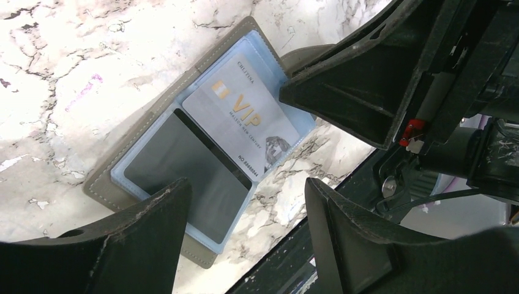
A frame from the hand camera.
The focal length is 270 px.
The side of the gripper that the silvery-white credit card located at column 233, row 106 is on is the left.
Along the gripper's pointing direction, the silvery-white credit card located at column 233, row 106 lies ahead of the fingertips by 2.5 in.
